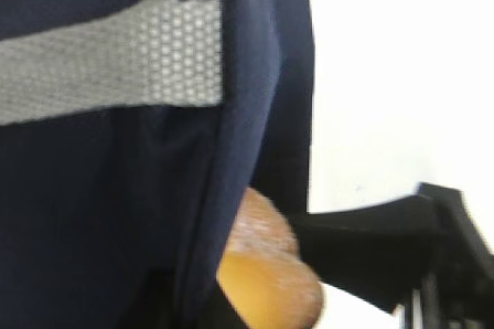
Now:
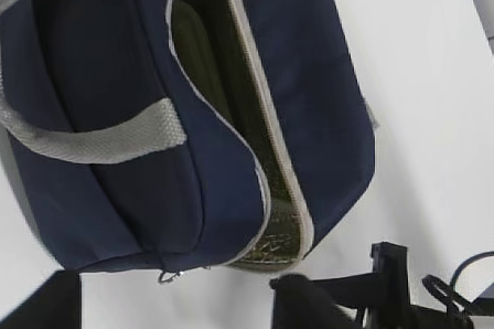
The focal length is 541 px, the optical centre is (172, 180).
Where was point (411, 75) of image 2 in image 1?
out of view
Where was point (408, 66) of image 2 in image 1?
out of view
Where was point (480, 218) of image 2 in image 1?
out of view
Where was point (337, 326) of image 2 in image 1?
on the gripper
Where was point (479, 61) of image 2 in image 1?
out of view
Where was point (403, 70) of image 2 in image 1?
out of view
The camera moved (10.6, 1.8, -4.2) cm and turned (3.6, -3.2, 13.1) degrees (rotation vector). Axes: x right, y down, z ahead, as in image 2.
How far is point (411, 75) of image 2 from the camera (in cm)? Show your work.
Match in image 1: out of view, so can't triangulate
Depth by eye ~ 61.6 cm
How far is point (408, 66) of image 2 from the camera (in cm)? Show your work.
Match in image 1: out of view, so can't triangulate
Depth by eye ~ 61.5 cm
